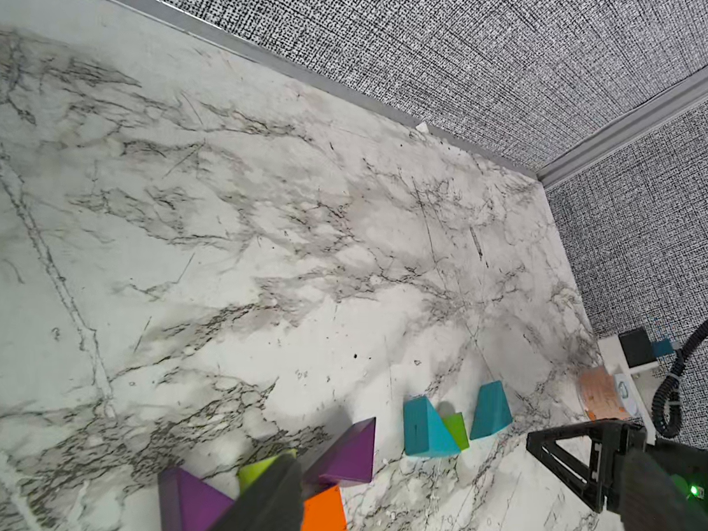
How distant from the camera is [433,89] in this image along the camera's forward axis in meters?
0.537

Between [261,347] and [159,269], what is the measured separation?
0.080 meters

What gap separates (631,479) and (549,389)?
20.10 inches

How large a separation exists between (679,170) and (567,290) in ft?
0.881

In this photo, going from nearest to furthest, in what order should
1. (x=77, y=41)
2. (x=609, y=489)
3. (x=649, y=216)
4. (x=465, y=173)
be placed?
(x=609, y=489) → (x=77, y=41) → (x=465, y=173) → (x=649, y=216)

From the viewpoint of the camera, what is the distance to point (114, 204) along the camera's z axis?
0.981ft

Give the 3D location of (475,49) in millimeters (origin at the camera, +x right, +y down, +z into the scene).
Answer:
(149, -249, 489)

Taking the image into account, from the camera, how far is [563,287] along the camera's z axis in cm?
66.1

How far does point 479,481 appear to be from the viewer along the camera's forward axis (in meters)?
0.407

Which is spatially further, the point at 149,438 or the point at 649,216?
the point at 649,216

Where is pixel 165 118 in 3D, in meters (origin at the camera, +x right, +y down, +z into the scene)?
(-0.129, -0.100, 0.336)

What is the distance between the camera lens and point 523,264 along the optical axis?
1.976ft

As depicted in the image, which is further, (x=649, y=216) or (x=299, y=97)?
(x=649, y=216)

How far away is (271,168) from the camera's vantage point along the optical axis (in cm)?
37.8

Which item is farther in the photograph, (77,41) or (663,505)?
(77,41)

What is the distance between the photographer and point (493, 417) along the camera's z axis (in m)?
0.416

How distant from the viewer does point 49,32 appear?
1.018ft

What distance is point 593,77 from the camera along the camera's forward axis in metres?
0.561

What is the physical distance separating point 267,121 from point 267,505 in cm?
34.8

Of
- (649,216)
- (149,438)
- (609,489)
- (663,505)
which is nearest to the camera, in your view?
(663,505)

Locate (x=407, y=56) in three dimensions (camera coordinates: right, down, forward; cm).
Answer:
(6.5, -23.0, 48.3)

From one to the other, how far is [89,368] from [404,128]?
15.10 inches

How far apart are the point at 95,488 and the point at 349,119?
345mm
